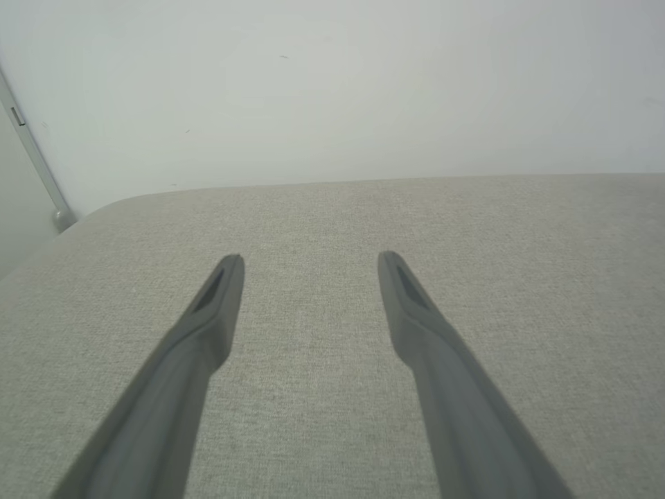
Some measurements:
Tell me the distance from the camera to the grey vertical strip at 17,117. I need it in inches. Roughly is fine. Just the number. -> 26
Work out how far the spot at 97,30 is from the camera's viewpoint. I need it in inches. Roughly is fine. Just the number. -> 22
Of the two, the spot at 197,209 and the spot at 11,61, which is closest to the camera? -> spot at 197,209
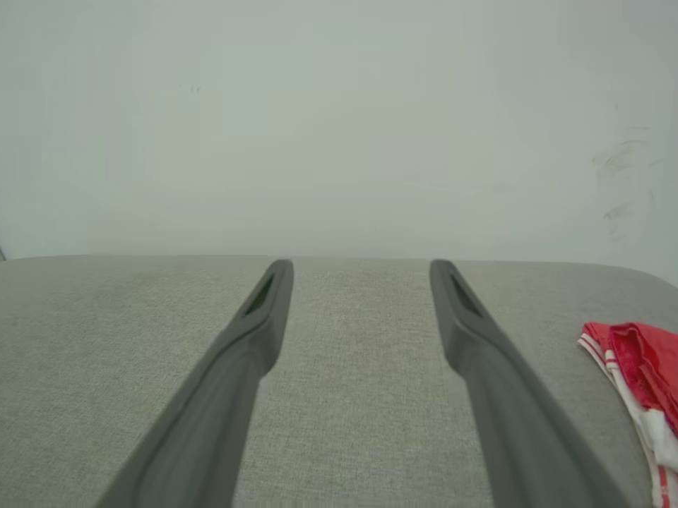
Tell me the distance from the camera to the spot at 126,368. I need it in inches. Roughly is fine. Just the number. -> 12
Work out how far the spot at 429,488 is from the camera's viewpoint. I need it in inches. Roughly is fine. Just the number. -> 8
Of the two, the spot at 334,283 and the spot at 98,418, which is closest to the camera? -> spot at 98,418
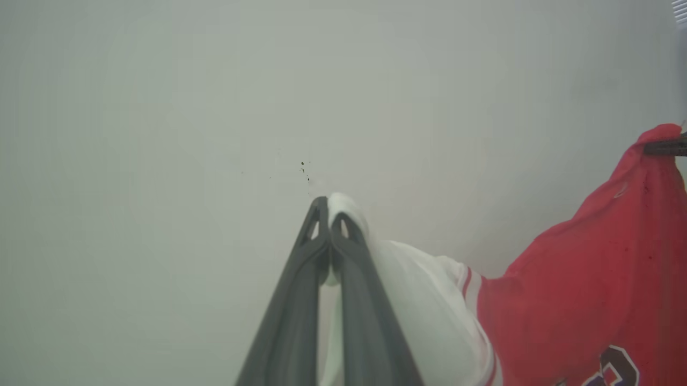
Tell me the distance from the camera to the pale plain wall at 214,106. I need it in inches. Roughly is fine. Just the number. -> 15
Work out how far the spot at 545,42 is from the camera's viewpoint. I need it in inches. Roughly is fine. Just the number. -> 17
Of the two, the spot at 128,272 and the spot at 389,84, which is closest to the camera? -> spot at 128,272
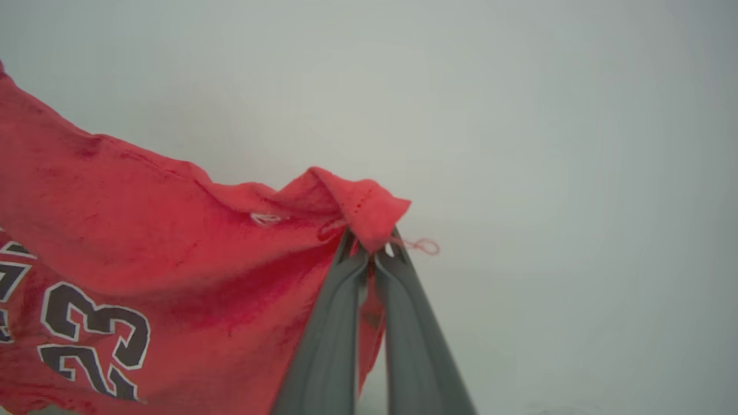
Tell me the distance from the camera to the spot at 658,152. I need it in inches. Roughly is fine. Just the number. -> 13
Work out how far the spot at 301,74 is from the camera's viewpoint. I need it in inches. Roughly is fine. Just the number. -> 13
Of the two, the spot at 312,129 and the spot at 473,362, which is closest to the camera? -> spot at 312,129
